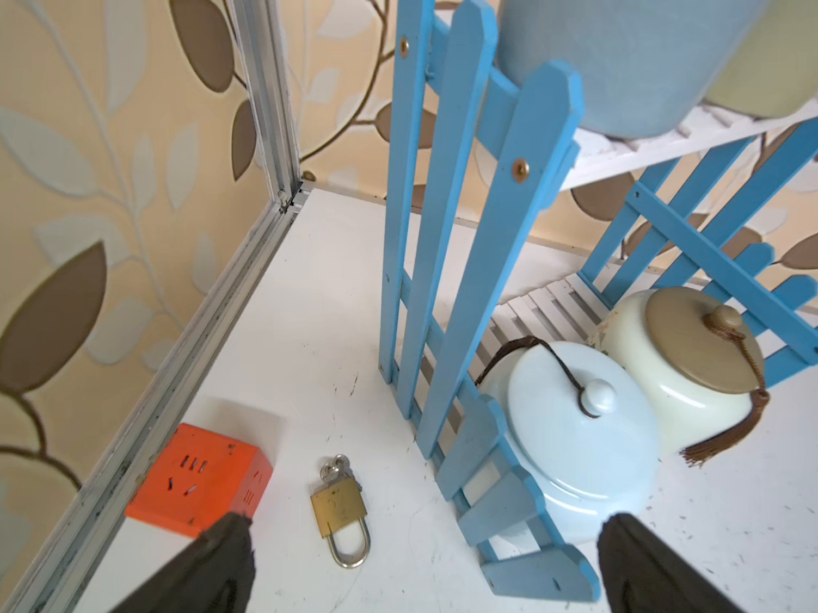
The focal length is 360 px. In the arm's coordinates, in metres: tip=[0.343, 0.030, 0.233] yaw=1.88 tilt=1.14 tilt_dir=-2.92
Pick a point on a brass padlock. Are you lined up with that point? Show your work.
Brass padlock: at (338, 501)
Going straight down, the gripper lands at: (379, 593)
Offset right in the image ~ -0.037 m
Offset up in the image ~ 0.055 m
Image right, in the arm's axes = (cos(yaw), sin(yaw)) = (cos(1.88), sin(1.88)) = (-0.304, 0.953)
Image up, in the arm's axes = (-sin(yaw), cos(yaw)) = (-0.953, -0.304)
Move = offset right * image right + offset up * image up = -0.037 * (-0.304, 0.953) + 0.055 * (-0.953, -0.304) = (-0.041, -0.052) m
New position = tip + move = (0.343, 0.030) + (-0.041, -0.052) = (0.302, -0.022) m
Length of the move = sqrt((-0.041)**2 + (-0.052)**2) = 0.066 m
Lined up (within 0.02 m)? 0.066 >= 0.02, so no
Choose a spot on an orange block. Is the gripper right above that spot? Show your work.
Orange block: at (207, 479)
Going straight down, the gripper lands at: (379, 593)
Offset right in the image ~ -0.119 m
Offset up in the image ~ 0.054 m
Image right, in the arm's axes = (cos(yaw), sin(yaw)) = (cos(1.88), sin(1.88)) = (-0.304, 0.953)
Image up, in the arm's axes = (-sin(yaw), cos(yaw)) = (-0.953, -0.304)
Move = offset right * image right + offset up * image up = -0.119 * (-0.304, 0.953) + 0.054 * (-0.953, -0.304) = (-0.015, -0.130) m
New position = tip + move = (0.343, 0.030) + (-0.015, -0.130) = (0.328, -0.100) m
Length of the move = sqrt((-0.015)**2 + (-0.130)**2) = 0.131 m
Lined up (within 0.02 m)? 0.131 >= 0.02, so no
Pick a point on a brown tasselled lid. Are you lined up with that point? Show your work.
Brown tasselled lid: at (700, 354)
Going straight down, the gripper lands at: (379, 593)
Offset right in the image ~ 0.231 m
Offset up in the image ~ 0.136 m
Image right, in the arm's axes = (cos(yaw), sin(yaw)) = (cos(1.88), sin(1.88)) = (-0.304, 0.953)
Image up, in the arm's axes = (-sin(yaw), cos(yaw)) = (-0.953, -0.304)
Move = offset right * image right + offset up * image up = 0.231 * (-0.304, 0.953) + 0.136 * (-0.953, -0.304) = (-0.200, 0.179) m
New position = tip + move = (0.343, 0.030) + (-0.200, 0.179) = (0.143, 0.209) m
Length of the move = sqrt((-0.200)**2 + 0.179**2) = 0.268 m
Lined up (within 0.02 m)? 0.268 >= 0.02, so no
